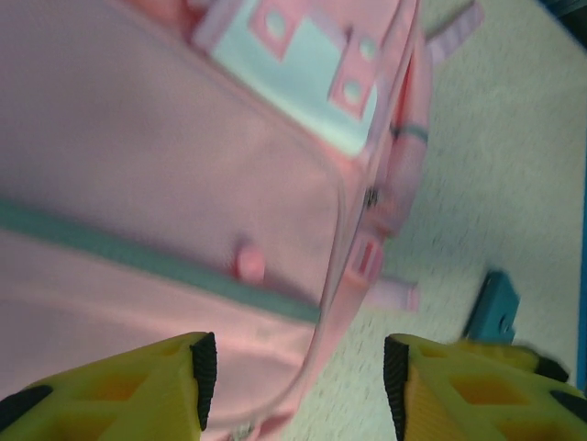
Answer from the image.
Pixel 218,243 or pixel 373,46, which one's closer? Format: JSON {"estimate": "pixel 218,243"}
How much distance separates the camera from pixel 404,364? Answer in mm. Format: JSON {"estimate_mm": 77}
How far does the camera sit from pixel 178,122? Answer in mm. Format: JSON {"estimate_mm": 147}
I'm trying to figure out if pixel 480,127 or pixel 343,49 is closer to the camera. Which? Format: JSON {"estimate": "pixel 343,49"}
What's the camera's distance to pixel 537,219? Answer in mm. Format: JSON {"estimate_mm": 508}
